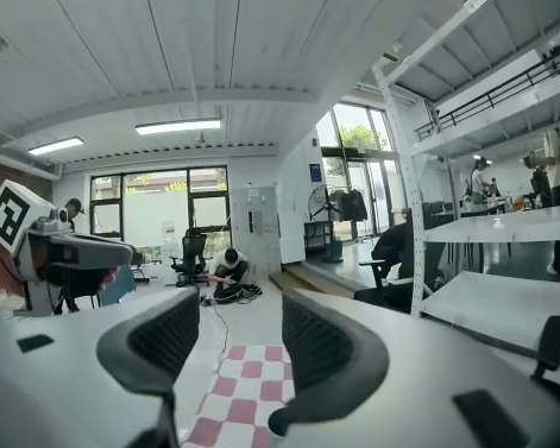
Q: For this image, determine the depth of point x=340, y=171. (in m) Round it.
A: 4.8 meters
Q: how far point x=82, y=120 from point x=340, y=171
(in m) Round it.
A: 5.6 meters
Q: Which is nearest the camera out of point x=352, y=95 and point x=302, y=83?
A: Point x=302, y=83
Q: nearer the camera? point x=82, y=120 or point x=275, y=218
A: Point x=82, y=120
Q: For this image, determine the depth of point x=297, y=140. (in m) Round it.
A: 3.1 meters
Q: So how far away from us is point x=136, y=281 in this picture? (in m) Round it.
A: 2.9 meters
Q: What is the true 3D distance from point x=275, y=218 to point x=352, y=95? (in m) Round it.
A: 4.8 meters
